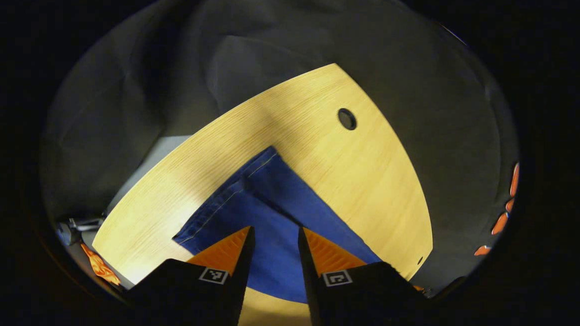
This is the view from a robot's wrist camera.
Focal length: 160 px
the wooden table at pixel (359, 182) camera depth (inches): 13
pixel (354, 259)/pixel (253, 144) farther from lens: pixel (253, 144)
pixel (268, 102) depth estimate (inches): 11
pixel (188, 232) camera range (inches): 8
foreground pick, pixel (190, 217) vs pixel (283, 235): pixel (190, 217)
